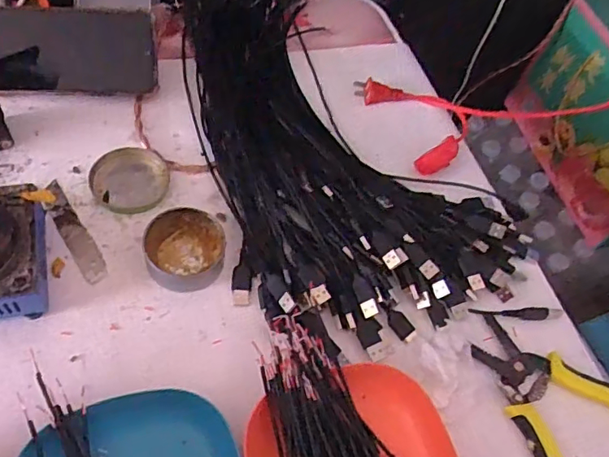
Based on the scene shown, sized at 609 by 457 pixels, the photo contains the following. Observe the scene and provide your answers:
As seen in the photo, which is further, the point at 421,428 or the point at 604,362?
the point at 604,362

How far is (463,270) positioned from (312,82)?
0.840ft

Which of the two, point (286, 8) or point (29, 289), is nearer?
point (29, 289)

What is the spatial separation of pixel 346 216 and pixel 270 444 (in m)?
0.194

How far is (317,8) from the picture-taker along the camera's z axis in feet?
2.079

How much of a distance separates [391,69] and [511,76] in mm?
476

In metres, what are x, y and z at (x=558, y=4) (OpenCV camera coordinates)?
(0.383, -0.339, 0.813)

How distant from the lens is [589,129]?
0.826m

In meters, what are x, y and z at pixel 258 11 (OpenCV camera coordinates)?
(-0.051, -0.239, 0.585)

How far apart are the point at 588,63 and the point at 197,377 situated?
0.740 meters

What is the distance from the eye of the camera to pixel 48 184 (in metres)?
0.456

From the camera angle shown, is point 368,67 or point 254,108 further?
point 368,67

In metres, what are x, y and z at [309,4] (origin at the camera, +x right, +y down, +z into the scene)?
(0.006, -0.268, 0.636)

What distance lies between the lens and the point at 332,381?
1.212ft

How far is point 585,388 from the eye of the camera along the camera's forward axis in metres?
0.418

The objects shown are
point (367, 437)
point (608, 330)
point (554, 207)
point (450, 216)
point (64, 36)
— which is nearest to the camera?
point (367, 437)

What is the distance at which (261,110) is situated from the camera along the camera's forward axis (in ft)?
1.662

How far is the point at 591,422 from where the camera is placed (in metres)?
0.417

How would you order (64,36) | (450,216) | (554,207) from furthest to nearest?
(554,207), (64,36), (450,216)

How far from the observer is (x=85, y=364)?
14.92 inches

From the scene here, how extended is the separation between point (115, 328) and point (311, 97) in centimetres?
30.2

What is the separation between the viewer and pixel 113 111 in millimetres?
502

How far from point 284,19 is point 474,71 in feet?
1.402
